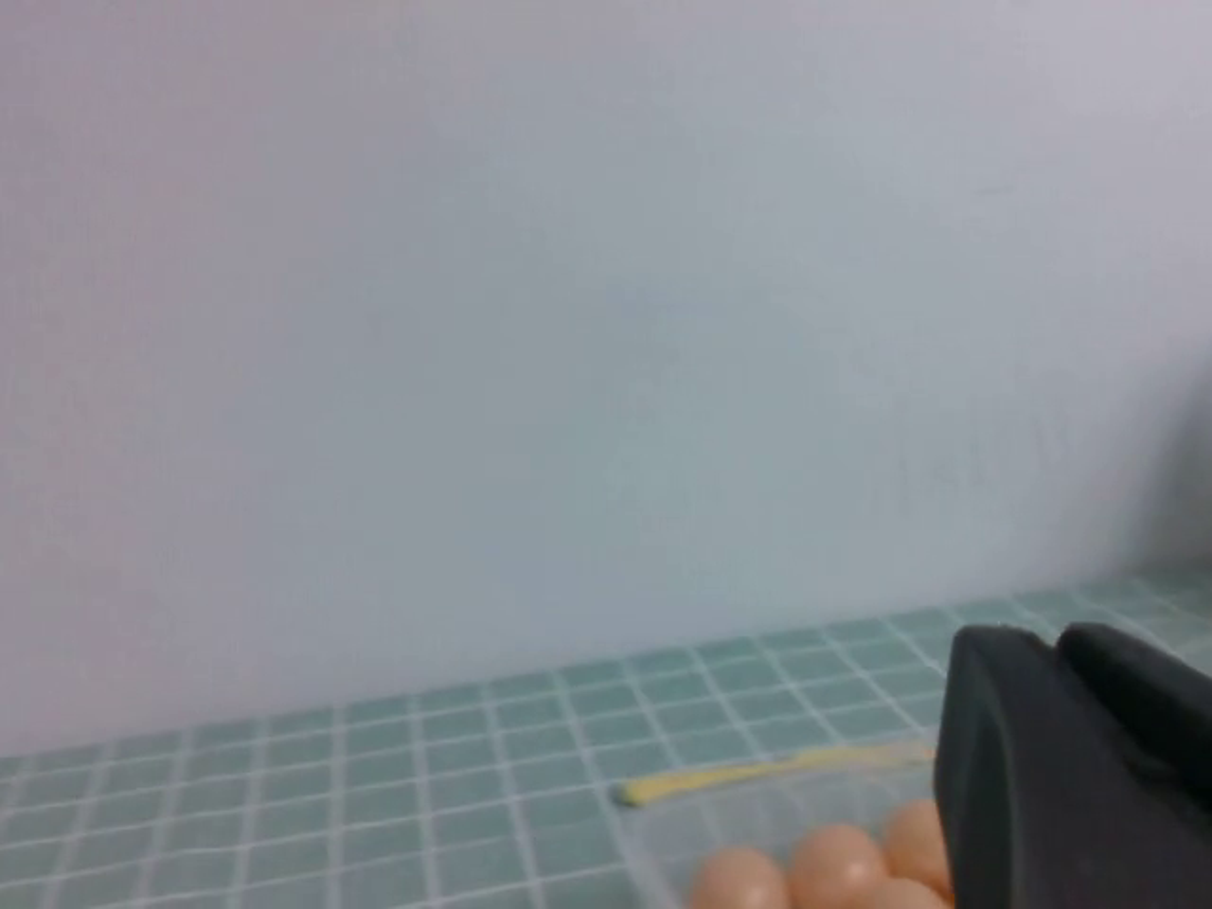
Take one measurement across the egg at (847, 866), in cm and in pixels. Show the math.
Real span ≈ 3.6 cm
Endpoints: (792, 866), (885, 866)
Span in pixels = 885 - 792 = 93 px
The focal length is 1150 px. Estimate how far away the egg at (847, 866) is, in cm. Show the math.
Distance = focal length · real span / span in pixels = 1150 · 3.6 / 93 = 44.5 cm
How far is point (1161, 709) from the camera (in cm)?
9.4
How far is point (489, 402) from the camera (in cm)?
65.5
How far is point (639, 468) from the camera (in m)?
0.688
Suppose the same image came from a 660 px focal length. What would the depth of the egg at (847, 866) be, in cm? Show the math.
Distance = focal length · real span / span in pixels = 660 · 3.6 / 93 = 25.5 cm
